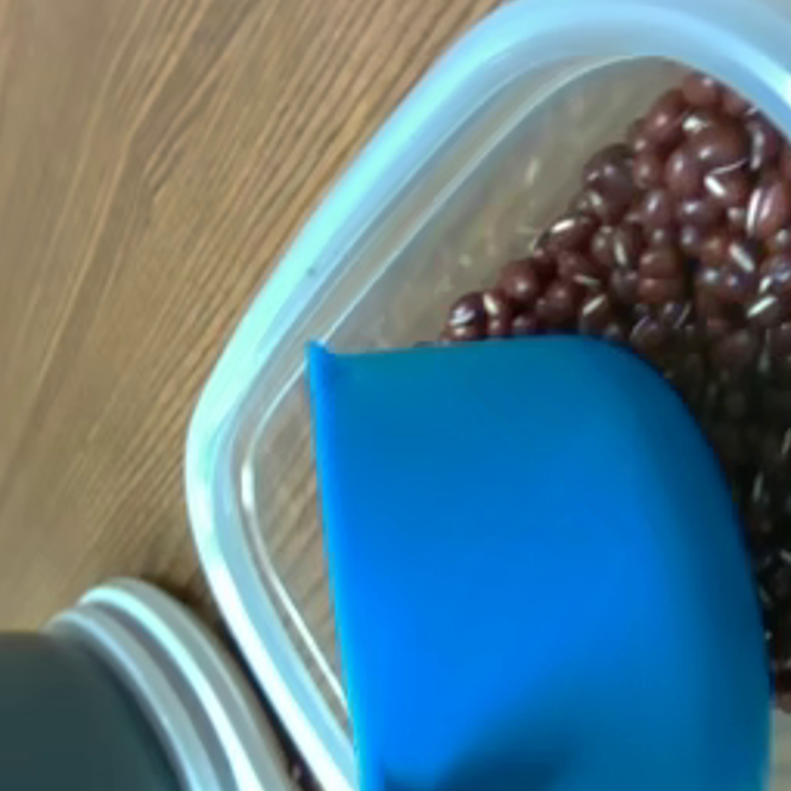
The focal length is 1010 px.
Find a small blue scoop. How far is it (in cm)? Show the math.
Pixel: (535, 544)
Endpoints: (346, 663), (754, 603)
Apparent size = √((754 − 346)² + (663 − 603)²) = 412 px
Actual size ≈ 4.5 cm
Depth = focal length × actual size / apparent size = 1010 × 4.5 / 412 = 11.0 cm
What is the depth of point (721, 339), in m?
0.143
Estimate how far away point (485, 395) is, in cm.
11.9
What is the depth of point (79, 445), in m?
0.432
